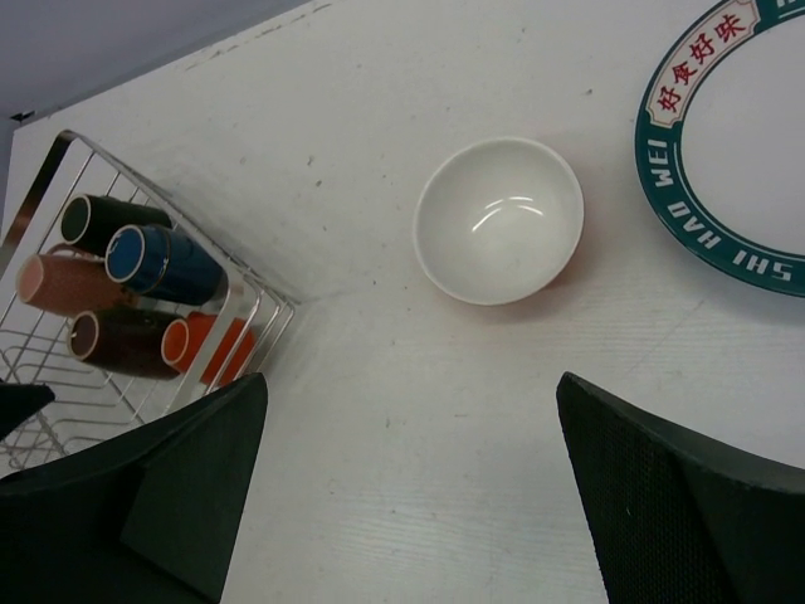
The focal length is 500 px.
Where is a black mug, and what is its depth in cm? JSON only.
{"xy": [93, 219], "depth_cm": 44.3}
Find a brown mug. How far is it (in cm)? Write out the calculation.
Position in the image: (66, 286)
Edges: (64, 314), (90, 259)
Apparent span = √((90 − 64)² + (314 − 259)²) = 61 px
Physical span ≈ 5.8 cm
Depth = focal length × physical span / apparent span = 500 × 5.8 / 61 = 47.5 cm
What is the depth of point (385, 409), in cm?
40.2
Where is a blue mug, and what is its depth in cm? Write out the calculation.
Position in the image: (155, 261)
Edges: (152, 297), (176, 232)
Apparent span = √((176 − 152)² + (297 − 232)²) = 69 px
Physical span ≈ 6.0 cm
Depth = focal length × physical span / apparent span = 500 × 6.0 / 69 = 43.5 cm
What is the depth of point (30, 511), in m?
0.060
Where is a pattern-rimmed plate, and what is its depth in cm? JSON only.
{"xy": [722, 183], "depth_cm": 29.5}
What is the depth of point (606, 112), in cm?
36.1
